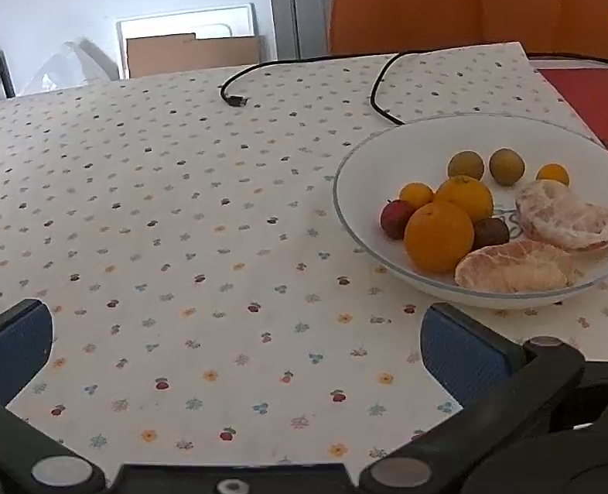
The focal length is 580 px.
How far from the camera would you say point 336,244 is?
380mm

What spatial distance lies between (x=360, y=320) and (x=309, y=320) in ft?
0.09

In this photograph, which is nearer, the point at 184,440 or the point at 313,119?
the point at 184,440

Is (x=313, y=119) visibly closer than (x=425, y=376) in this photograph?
No

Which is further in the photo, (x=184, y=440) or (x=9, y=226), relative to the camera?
(x=9, y=226)

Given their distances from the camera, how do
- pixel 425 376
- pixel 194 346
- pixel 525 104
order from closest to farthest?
pixel 425 376
pixel 194 346
pixel 525 104

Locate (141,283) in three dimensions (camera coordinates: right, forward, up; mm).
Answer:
(-103, 362, -24)

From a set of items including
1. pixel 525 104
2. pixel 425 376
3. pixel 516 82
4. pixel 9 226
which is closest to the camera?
pixel 425 376

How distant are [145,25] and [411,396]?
69.91 inches

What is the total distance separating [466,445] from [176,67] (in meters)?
1.85

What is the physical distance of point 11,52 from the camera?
181.1cm

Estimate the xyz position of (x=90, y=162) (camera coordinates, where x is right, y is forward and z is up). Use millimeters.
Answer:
(-194, 498, 75)

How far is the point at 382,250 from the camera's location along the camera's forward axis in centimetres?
33.8

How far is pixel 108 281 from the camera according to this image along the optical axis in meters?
0.36

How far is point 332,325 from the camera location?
32.1 centimetres

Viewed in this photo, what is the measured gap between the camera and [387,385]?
284 mm

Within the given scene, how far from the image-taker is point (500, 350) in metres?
0.10

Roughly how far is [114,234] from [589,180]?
34.3cm

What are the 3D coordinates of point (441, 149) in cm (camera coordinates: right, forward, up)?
(10.4, 42.2, 7.0)

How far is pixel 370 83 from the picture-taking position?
23.23 inches

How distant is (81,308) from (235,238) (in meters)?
0.11

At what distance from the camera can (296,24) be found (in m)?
1.76

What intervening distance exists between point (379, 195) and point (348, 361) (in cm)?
13.2
